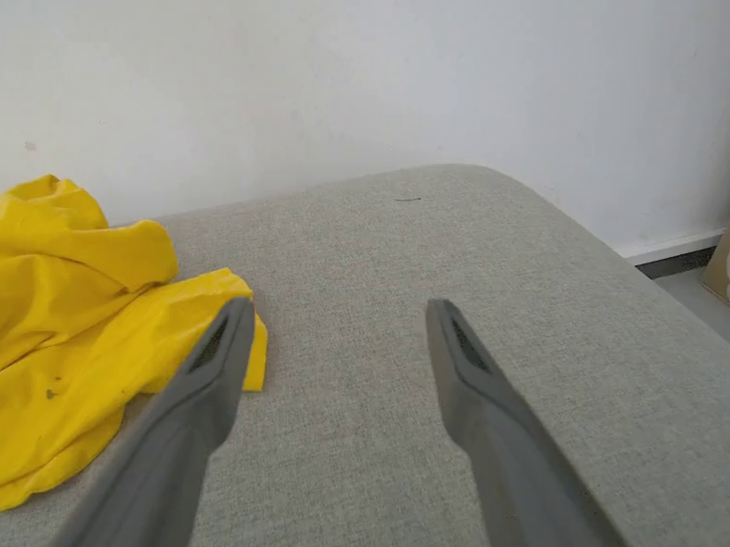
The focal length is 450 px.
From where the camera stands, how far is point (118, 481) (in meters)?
0.063

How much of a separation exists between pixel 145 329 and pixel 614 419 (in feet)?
0.704

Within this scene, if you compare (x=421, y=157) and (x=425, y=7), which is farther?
(x=421, y=157)

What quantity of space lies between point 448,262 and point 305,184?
0.278m

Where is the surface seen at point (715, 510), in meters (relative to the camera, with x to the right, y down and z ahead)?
(0.128, 0.087, 0.171)

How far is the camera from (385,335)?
0.240 meters

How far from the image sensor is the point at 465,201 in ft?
1.191

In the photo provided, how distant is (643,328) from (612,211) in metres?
0.485

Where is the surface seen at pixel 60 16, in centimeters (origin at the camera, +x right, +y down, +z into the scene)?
(-26.5, -22.4, 36.4)

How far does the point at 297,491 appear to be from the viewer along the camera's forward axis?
17.5 cm

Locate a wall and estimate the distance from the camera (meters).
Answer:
[308, 35], 0.426 meters

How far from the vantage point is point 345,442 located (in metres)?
0.191

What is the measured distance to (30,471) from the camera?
174mm

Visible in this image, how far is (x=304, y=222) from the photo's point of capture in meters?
0.341

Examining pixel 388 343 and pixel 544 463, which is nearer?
pixel 544 463

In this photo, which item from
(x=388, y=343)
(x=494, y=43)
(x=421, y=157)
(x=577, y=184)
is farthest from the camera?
(x=577, y=184)

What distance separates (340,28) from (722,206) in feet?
2.205

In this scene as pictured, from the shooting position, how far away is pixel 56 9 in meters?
0.360
